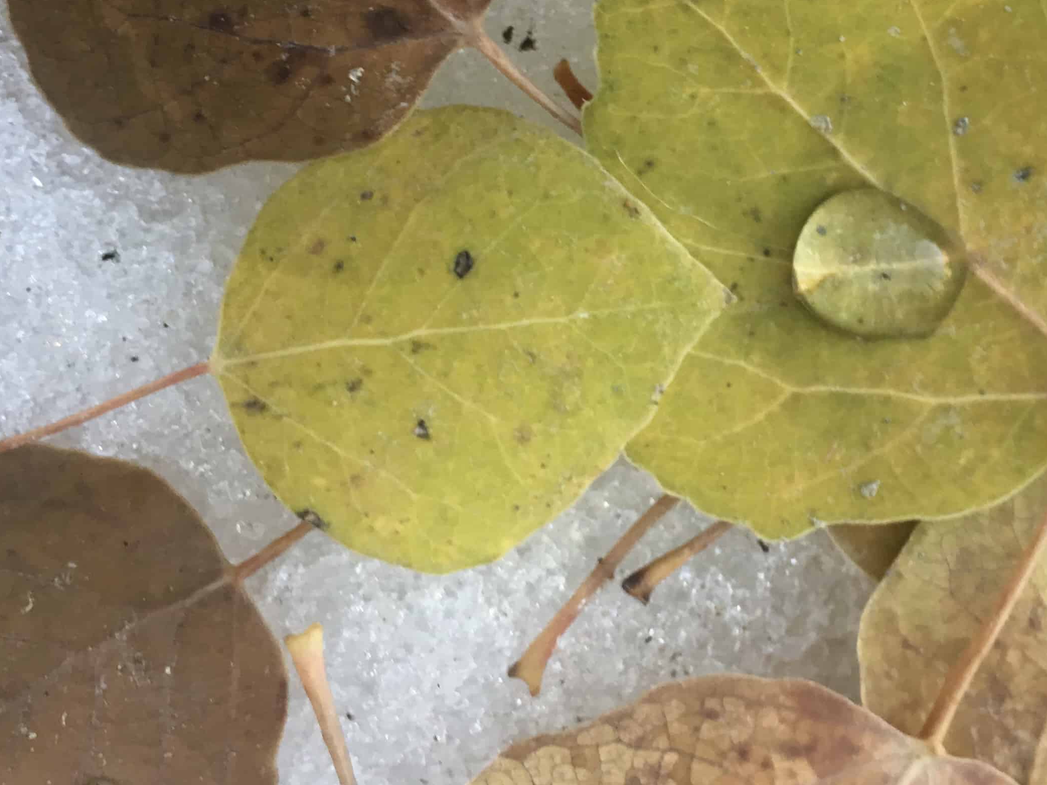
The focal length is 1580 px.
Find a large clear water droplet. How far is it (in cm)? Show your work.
Position in the image: (877, 266)
Opposite edges: (800, 238), (958, 293)
Apparent size = sqrt((958 - 800)^2 + (293 - 238)^2) = 167 px
True size: about 1.1 cm
Depth = focal length * true size / apparent size = 1580 * 1.1 / 167 = 10.4 cm
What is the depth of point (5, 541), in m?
0.111
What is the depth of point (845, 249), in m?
0.104
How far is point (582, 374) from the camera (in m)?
0.104
